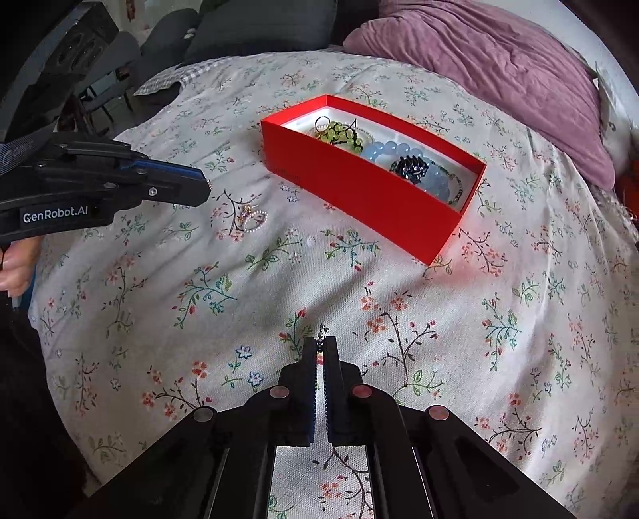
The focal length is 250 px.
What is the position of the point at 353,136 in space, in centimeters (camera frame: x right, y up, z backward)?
(2.8, 12.3, -18.2)

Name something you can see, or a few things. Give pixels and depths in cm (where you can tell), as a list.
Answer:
- small dark beaded earring [322,339]
- purple pillow [499,72]
- blue bead bracelet [383,152]
- red box [371,199]: 16.6 cm

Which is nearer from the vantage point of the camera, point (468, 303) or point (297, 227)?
point (468, 303)

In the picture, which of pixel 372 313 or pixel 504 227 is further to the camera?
pixel 504 227

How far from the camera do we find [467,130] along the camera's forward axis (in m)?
0.26

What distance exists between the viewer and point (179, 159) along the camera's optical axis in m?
0.23

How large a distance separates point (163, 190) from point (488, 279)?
0.762 feet

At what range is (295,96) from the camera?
1.007ft

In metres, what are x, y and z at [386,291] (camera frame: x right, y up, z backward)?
(0.043, -0.007, -0.157)

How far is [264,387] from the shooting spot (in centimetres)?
12.9

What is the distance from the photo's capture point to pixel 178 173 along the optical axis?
118 mm

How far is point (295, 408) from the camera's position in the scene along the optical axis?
0.07 m

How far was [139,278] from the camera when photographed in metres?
0.16

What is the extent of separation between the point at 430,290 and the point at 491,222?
0.12 meters

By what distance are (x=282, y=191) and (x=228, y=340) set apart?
5.25 inches

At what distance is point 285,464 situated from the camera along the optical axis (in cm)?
10.2

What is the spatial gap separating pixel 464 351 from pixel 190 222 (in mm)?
235

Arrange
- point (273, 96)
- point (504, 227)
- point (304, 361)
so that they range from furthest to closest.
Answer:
1. point (273, 96)
2. point (504, 227)
3. point (304, 361)
